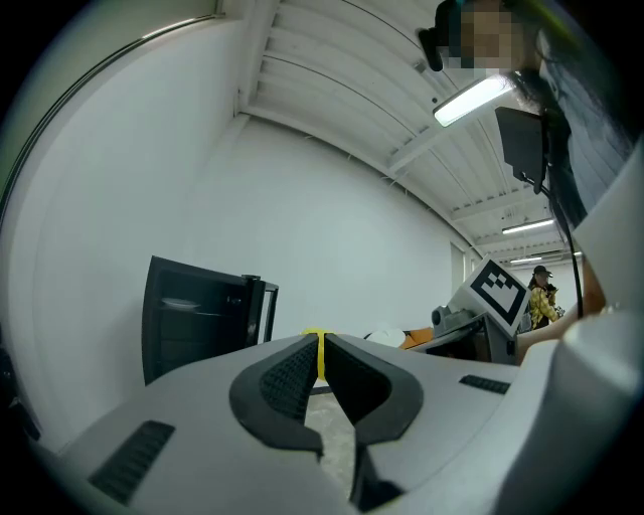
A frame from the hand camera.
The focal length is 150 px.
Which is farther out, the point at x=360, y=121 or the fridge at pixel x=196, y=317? point at x=360, y=121
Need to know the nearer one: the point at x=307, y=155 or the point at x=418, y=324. point at x=307, y=155
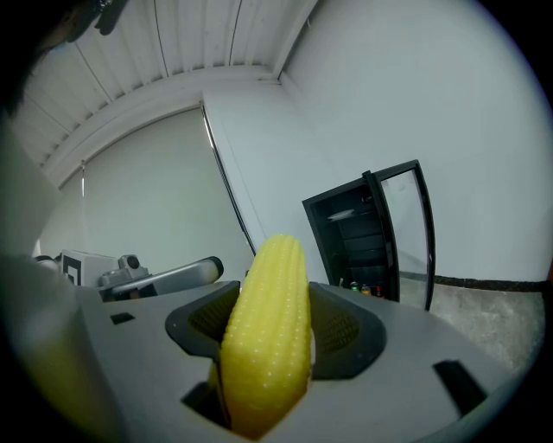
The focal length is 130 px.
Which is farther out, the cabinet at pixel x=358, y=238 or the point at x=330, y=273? cabinet at pixel x=358, y=238
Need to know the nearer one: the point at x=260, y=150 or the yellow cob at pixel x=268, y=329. yellow cob at pixel x=268, y=329
